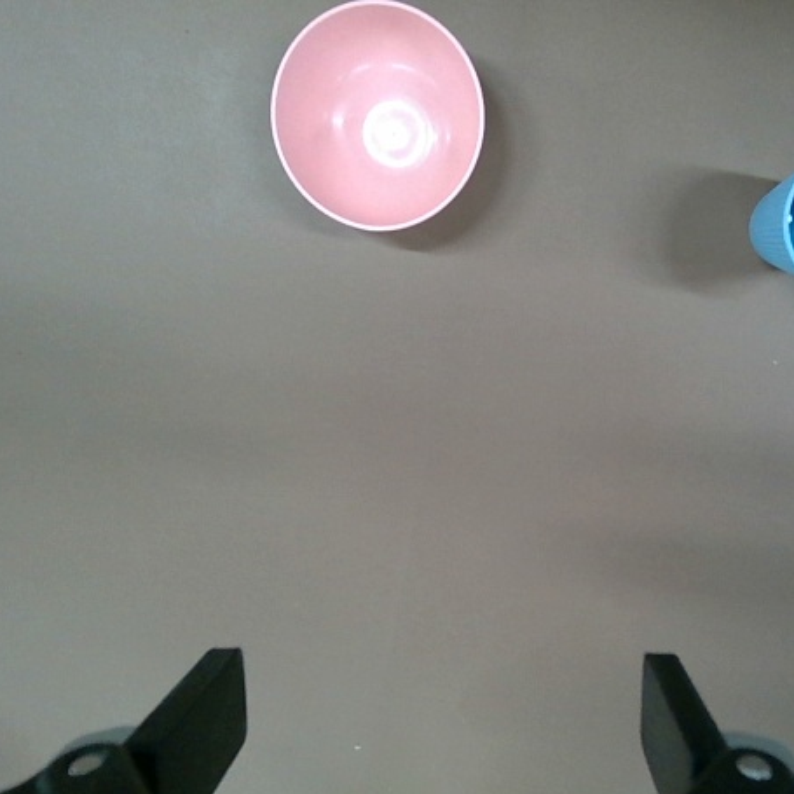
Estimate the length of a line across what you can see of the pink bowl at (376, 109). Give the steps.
Physical size: about 13.7 cm
Opposite edges: (271, 115), (484, 115)
Size in pixels = 484 - 271 = 213 px
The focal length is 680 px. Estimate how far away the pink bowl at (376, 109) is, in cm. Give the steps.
Distance = focal length * physical size / size in pixels = 680 * 13.7 / 213 = 43.7 cm
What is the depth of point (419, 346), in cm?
50.6
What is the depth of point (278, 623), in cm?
56.3
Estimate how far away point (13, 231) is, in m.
0.505
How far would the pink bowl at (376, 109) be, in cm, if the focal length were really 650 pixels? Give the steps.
Distance = focal length * physical size / size in pixels = 650 * 13.7 / 213 = 41.8 cm
